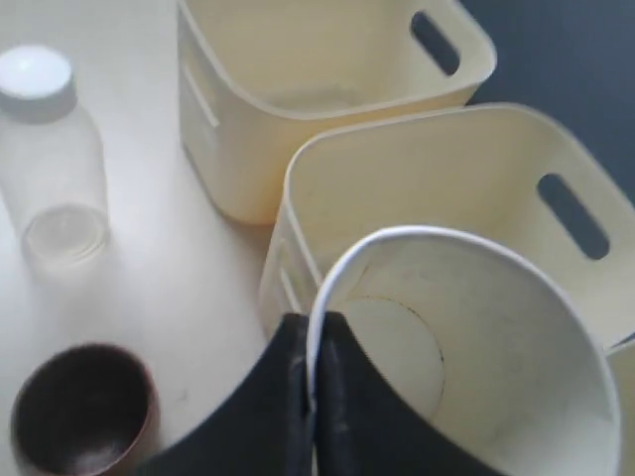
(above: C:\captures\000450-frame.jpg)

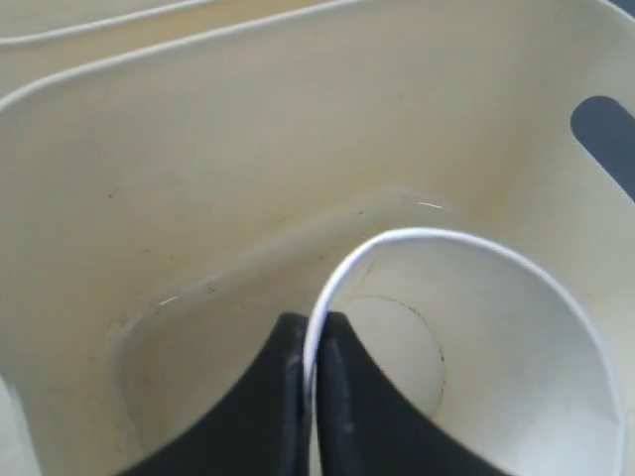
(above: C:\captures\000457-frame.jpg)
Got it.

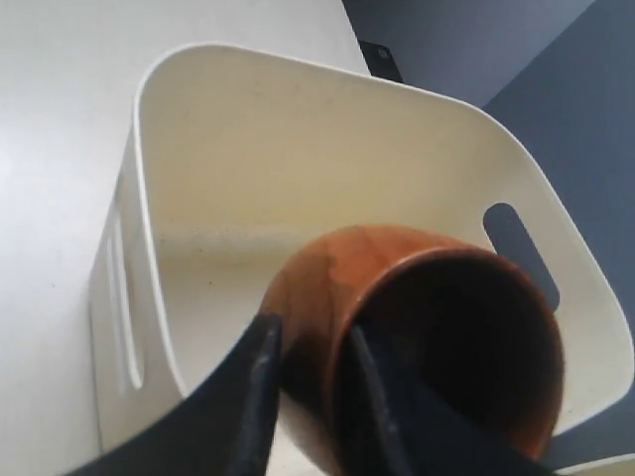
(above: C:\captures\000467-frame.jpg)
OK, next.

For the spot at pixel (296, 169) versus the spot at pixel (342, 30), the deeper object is the spot at pixel (342, 30).
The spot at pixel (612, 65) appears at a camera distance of 68 centimetres.
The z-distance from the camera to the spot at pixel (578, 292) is 28 centimetres.
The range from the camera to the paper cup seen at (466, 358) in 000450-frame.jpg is 15 centimetres.
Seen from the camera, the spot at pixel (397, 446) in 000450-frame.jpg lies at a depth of 7 centimetres.
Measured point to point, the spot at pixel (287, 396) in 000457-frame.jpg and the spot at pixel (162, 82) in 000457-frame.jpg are 10 centimetres apart.
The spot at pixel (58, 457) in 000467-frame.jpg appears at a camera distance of 22 centimetres.
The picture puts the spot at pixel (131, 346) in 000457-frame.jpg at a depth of 23 centimetres.
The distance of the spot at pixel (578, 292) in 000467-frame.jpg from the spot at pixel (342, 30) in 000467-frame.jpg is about 41 centimetres.
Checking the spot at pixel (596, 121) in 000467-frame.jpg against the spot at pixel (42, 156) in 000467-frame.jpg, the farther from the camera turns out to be the spot at pixel (596, 121) in 000467-frame.jpg.
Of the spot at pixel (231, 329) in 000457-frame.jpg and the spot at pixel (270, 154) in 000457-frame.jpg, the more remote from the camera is the spot at pixel (231, 329) in 000457-frame.jpg.
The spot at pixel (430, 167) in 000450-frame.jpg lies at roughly 39 centimetres from the camera.
